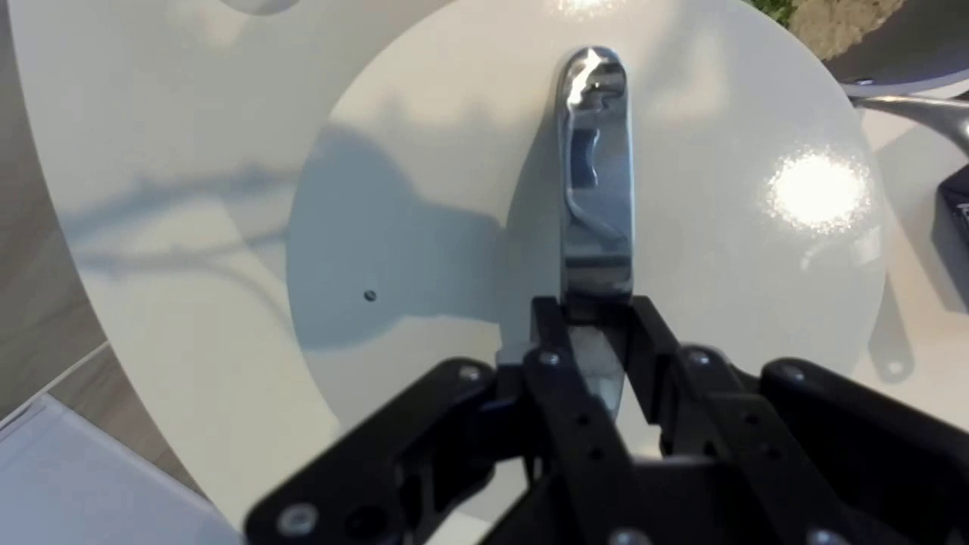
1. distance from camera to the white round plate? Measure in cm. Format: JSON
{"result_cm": 18.9}
